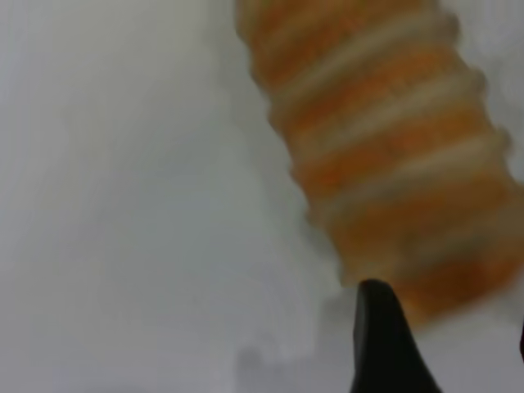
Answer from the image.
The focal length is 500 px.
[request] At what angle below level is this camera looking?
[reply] 74°
